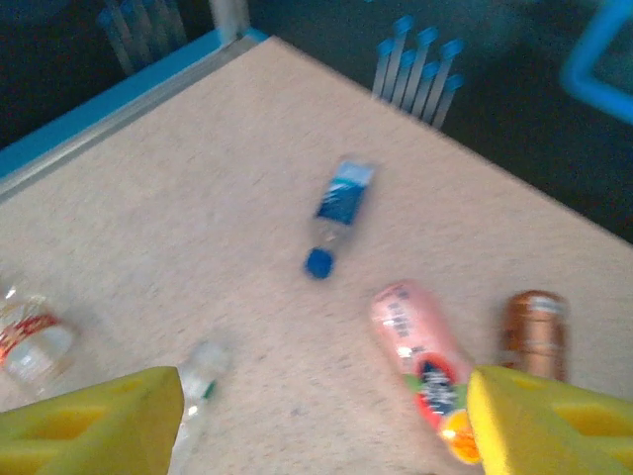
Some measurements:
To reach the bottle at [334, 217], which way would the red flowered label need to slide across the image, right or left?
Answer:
Right
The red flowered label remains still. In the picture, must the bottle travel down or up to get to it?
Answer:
Down
